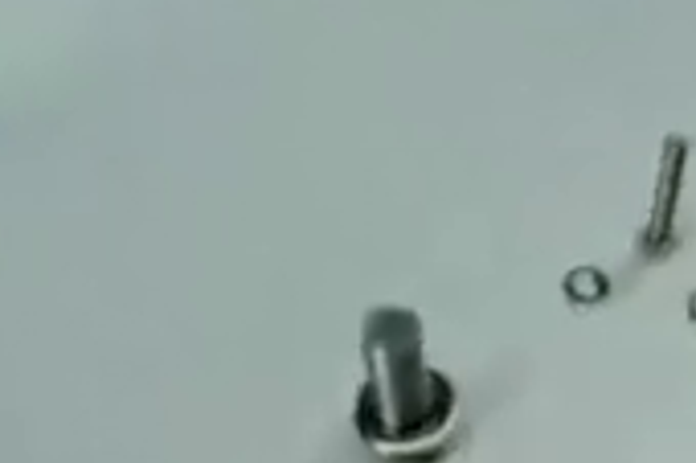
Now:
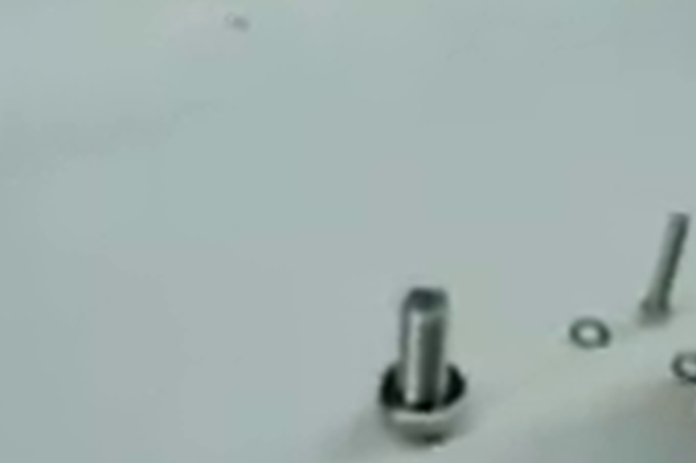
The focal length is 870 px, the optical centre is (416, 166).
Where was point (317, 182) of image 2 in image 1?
[243, 146]
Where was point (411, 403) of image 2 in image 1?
[393, 430]
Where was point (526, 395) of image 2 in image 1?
[522, 376]
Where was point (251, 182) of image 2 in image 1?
[170, 162]
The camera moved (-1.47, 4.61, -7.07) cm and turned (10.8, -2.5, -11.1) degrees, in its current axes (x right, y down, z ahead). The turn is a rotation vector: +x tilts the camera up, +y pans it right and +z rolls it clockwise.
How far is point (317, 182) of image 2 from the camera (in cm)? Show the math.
Match in image 1: (243, 146)
Lens distortion: small
With the camera's turn undone = (243, 146) rotated by (-10.8, 2.5, 11.1) degrees = (272, 280)
Disparity in y = 280 - 182 = 98 px
Pixels from centre = 280 - 166 = 114 px
Depth = (focal length × move down - pixels from centre × move ahead) / disparity = (870 × 4.61 - 114 × (-7.07)) / 98 = (4010.7 - (-805.98)) / 98 = 4816.68 / 98 = 49.1 cm
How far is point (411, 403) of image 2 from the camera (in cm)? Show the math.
Match in image 1: (393, 430)
Lens distortion: too large to triangulate
Depth by eye ≈ 33.9 cm
